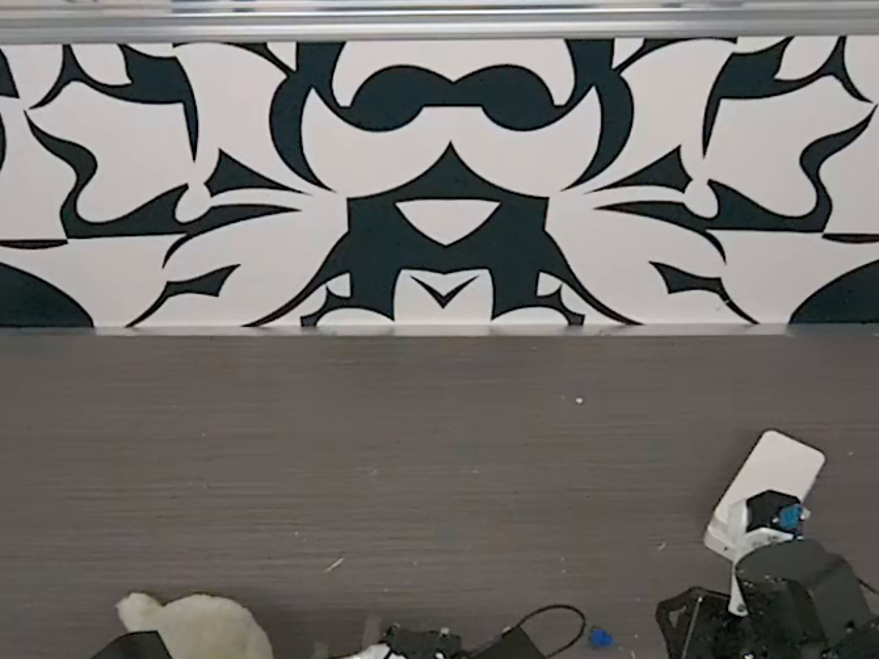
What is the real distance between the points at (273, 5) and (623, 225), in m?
0.47
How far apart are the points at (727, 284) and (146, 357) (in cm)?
73.3
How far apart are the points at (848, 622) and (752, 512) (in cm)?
14.9
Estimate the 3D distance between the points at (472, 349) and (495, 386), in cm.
6.6
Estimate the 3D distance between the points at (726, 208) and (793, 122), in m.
0.12
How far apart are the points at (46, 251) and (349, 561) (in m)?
0.53
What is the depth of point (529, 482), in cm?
108.5
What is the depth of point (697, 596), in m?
0.70
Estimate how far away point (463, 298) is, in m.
1.24
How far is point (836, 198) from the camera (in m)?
1.14
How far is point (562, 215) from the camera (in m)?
1.14
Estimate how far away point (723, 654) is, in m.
0.70
